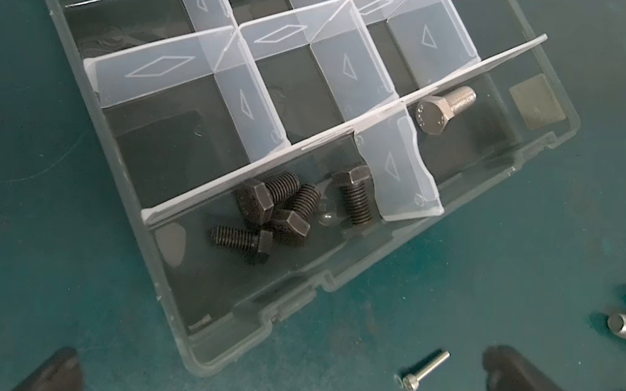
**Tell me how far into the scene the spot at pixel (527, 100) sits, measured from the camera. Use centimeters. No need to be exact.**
31

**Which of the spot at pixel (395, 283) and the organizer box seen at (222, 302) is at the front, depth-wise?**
organizer box seen at (222, 302)

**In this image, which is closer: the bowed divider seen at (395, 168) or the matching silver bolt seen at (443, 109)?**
bowed divider

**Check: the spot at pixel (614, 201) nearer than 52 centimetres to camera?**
Yep.

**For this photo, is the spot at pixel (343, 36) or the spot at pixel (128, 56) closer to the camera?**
spot at pixel (128, 56)

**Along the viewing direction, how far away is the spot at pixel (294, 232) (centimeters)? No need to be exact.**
22

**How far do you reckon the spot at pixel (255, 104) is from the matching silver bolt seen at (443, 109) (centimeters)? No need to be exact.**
14

